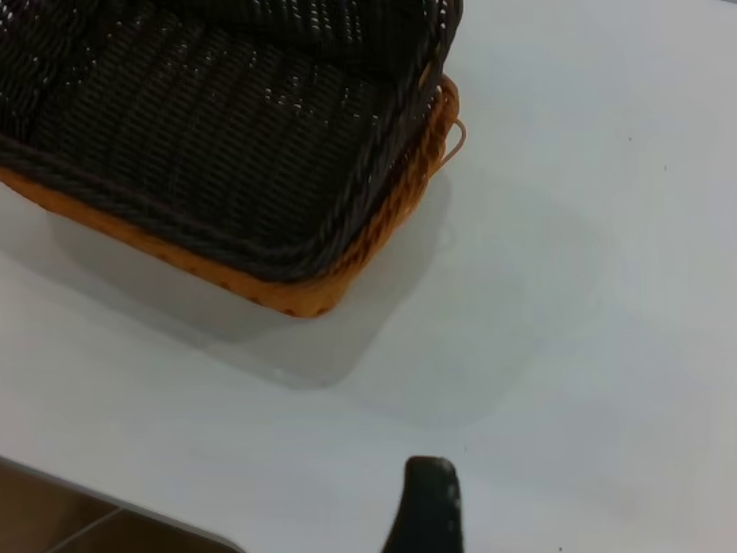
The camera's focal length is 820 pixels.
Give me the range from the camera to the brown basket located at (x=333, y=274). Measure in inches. 18.4
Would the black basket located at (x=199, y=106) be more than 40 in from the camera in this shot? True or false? false
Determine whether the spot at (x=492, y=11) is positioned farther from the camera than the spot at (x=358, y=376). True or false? true
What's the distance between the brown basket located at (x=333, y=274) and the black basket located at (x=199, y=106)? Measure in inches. 7.3
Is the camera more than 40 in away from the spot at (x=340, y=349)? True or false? false
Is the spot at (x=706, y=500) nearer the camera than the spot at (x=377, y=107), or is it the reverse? spot at (x=706, y=500)
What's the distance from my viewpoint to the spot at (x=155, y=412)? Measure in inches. 19.8
